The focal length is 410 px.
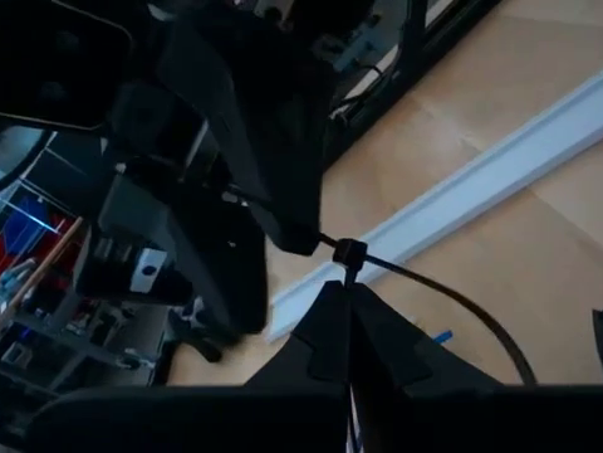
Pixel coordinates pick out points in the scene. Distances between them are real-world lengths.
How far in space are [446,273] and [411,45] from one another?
323 millimetres

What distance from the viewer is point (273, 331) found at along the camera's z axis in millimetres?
403

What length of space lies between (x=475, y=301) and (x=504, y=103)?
189mm

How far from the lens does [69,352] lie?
3.170 metres

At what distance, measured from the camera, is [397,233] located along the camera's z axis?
1.124 ft

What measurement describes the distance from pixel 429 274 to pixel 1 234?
4.784 meters

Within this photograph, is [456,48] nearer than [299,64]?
No

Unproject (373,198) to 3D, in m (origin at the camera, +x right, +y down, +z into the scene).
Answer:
(0.074, -0.029, 0.414)

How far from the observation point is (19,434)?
10.104ft

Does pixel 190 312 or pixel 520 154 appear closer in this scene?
pixel 520 154

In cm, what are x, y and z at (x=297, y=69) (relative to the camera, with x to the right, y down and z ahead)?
(-0.1, -5.0, 13.1)

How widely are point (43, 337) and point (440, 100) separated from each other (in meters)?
3.553

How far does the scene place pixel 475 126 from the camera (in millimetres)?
353

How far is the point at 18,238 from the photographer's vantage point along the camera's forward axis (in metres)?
4.028

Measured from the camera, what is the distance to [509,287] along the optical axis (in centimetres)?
23.3

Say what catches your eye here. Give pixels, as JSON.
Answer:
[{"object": "thin black ziptie", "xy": [451, 296]}, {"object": "strip", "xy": [486, 320]}]

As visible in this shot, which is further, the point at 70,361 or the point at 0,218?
the point at 0,218

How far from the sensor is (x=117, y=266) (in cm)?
19.1
